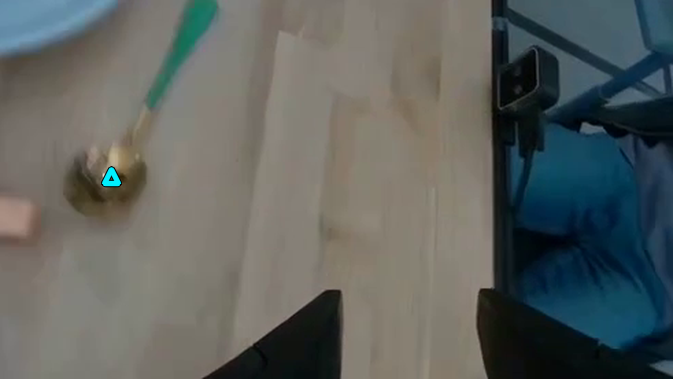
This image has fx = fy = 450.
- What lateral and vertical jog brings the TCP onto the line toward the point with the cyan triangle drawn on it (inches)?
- Slide 5.9 inches to the left and 0.3 inches up.
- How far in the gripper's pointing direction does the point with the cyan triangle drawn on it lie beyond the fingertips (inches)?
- 5.3 inches or so.
